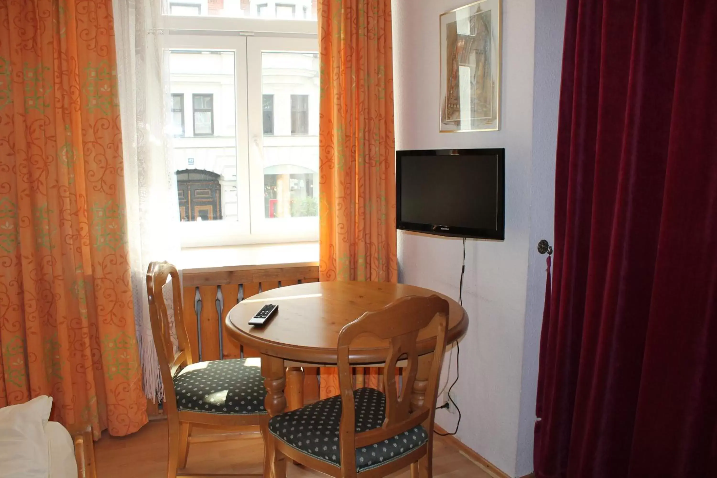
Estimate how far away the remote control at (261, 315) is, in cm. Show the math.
Edges: (275, 304), (254, 325)
Physical span parallel to the image plane ≈ 11.4 cm
Span in pixels = sqrt((275 - 254)^2 + (325 - 304)^2) = 30 px
Focal length ≈ 590 px
Depth = focal length * physical span / span in pixels = 590 * 11.4 / 30 = 224.2 cm
